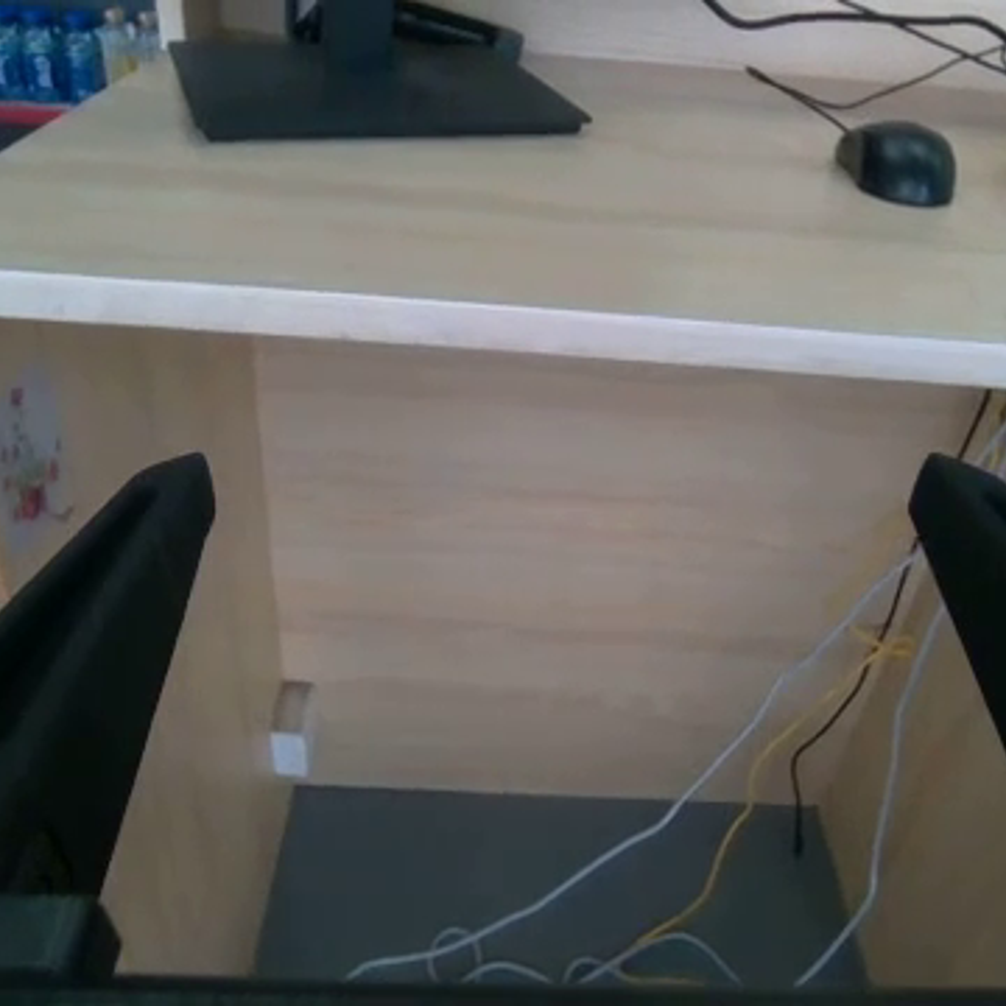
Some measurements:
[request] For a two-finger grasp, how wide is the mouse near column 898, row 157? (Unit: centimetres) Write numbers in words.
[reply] six centimetres
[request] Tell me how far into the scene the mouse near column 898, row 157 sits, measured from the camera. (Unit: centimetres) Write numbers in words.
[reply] forty-nine centimetres
